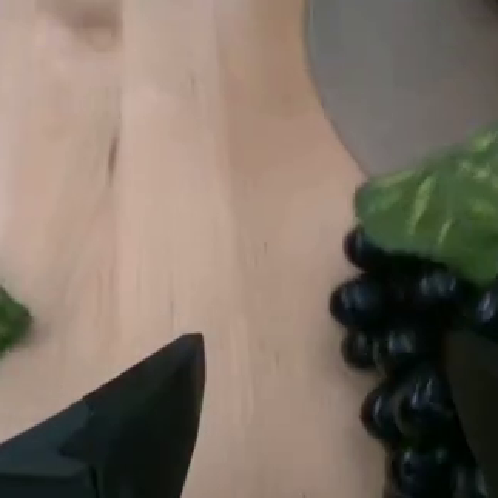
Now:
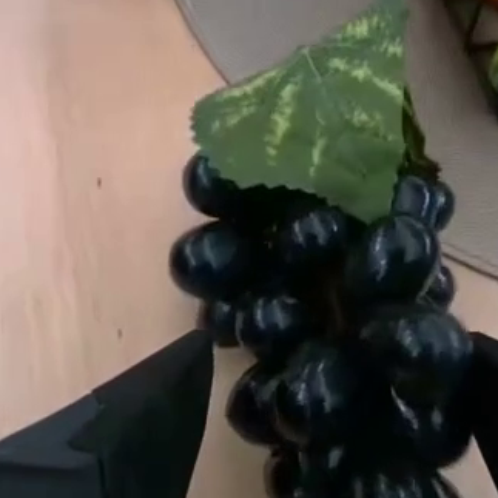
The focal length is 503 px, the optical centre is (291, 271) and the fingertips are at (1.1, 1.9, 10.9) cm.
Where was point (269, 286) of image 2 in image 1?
[399, 324]
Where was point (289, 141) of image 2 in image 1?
[424, 220]
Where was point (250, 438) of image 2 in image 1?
[375, 436]
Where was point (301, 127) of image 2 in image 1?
[434, 211]
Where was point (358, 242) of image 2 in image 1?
[470, 298]
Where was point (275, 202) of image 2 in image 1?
[411, 264]
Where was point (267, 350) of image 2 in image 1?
[394, 370]
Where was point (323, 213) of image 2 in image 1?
[443, 274]
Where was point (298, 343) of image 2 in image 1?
[416, 365]
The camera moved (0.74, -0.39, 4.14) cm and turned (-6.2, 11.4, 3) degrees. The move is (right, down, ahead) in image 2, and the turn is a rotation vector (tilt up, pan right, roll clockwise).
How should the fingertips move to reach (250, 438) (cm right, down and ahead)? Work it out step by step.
Match in image 1: (375, 436)
Lens distortion: small
With the camera's turn undone = (375, 436) rotated by (6.2, -11.4, -3) degrees = (280, 374)
Disparity in y = 374 - 438 = -64 px
Pixels from centre = 374 - 271 = 103 px
Depth = (focal length * move down - pixels from centre * move ahead) / disparity = (503 * (-0.39) - 103 * 4.14) / (-64) = (-196.17 - 426.42) / (-64) = -622.59 / (-64) = 9.7 cm
Right of the camera = (x - centre x) * depth / focal length = (250 - 291) * 9.7 / 503 = -0.8 cm
Down from the camera = (y - centre y) * depth / focal length = (438 - 271) * 9.7 / 503 = 3.2 cm
From the fingertips = (right, down, depth) - fingertips = (-0.8, 3.2, 9.7) - (1.1, 1.9, 10.9) = (-1.9, 1.3, -1.2) cm
Would the fingertips close on that exact spot? yes
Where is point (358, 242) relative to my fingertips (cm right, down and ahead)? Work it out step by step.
Match in image 1: (470, 298)
Lens distortion: small
With the camera's turn undone = (470, 298) rotated by (6.2, -11.4, -3) degrees = (363, 237)
Disparity in x = 363 - 358 = 5 px, too small to triangulate
Depth by eye: about 9.8 cm
Right of the camera = (x - centre x) * depth / focal length = (358 - 291) * 9.8 / 503 = 1.3 cm
Down from the camera = (y - centre y) * depth / focal length = (242 - 271) * 9.8 / 503 = -0.6 cm
From the fingertips = (right, down, depth) - fingertips = (1.3, -0.6, 9.8) - (1.1, 1.9, 10.9) = (0.2, -2.5, -1.1) cm
Would the fingertips close on that exact spot? no
